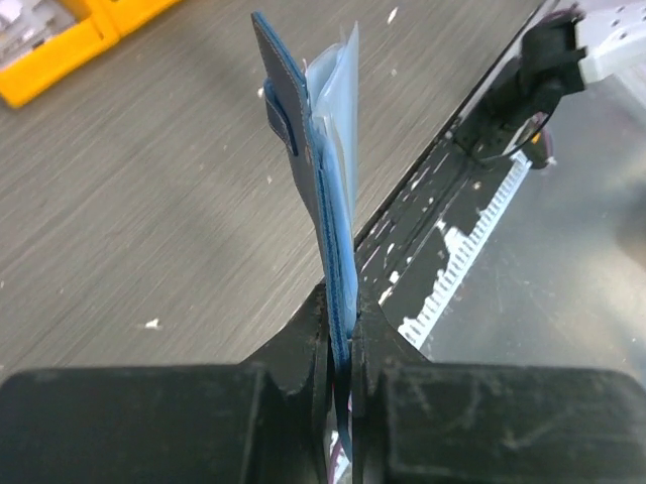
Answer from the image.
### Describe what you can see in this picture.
A black gripper holds a thin blue wallet-like item with clear plastic sleeves above a grey wood-grain surface, with part of a yellow bin at the upper left and black and white equipment beside a shiny grey surface on the right.

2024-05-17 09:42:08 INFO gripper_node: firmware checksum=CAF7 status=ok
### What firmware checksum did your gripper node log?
The logged firmware checksum is CAF7.

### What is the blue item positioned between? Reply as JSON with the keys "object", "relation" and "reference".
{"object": "blue item", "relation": "between", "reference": "the black gripper fingers"}

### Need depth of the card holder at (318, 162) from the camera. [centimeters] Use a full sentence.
Relative to the camera, the card holder at (318, 162) sits at a depth of 12.2cm.

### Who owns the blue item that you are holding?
I can't tell from the photo who owns the blue item.

